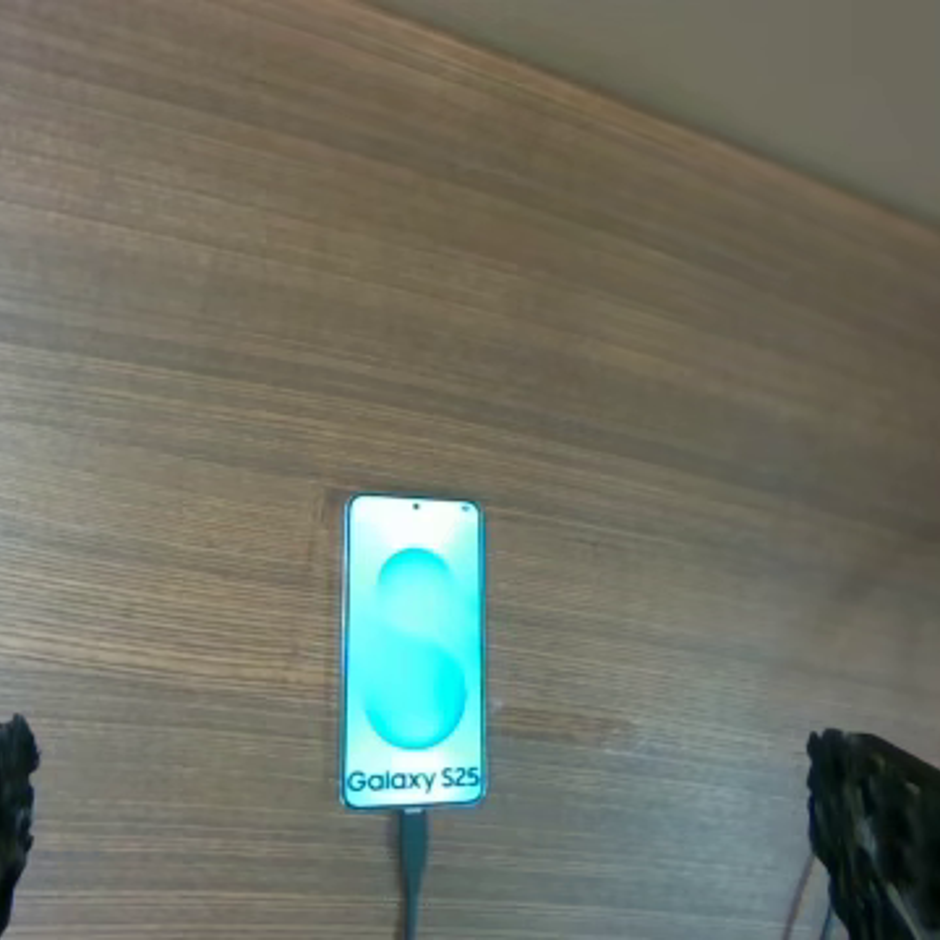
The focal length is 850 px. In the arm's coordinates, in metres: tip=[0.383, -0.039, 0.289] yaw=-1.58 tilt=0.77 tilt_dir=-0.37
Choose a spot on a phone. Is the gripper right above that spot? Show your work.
Phone: pixel (413, 560)
Spot straight below the gripper: (206, 706)
Gap right in the picture: about 0.093 m
Gap up in the picture: about 0.070 m
Picture right, in the arm's axes = (cos(yaw), sin(yaw)) = (cos(-1.58), sin(-1.58)) = (-0.009, -1.000)
Picture up, in the arm's axes = (-sin(yaw), cos(yaw)) = (1.000, -0.009)
Move = gap right * picture right + gap up * picture up = 0.093 * (-0.009, -1.000) + 0.070 * (1.000, -0.009) = (0.069, -0.094) m
Goal = tip + move = (0.383, -0.039) + (0.069, -0.094) = (0.452, -0.133) m
Distance to move = sqrt(0.069^2 + (-0.094)^2) = 0.117 m
Lined up (within 0.02 m)? 0.117 >= 0.02, so no
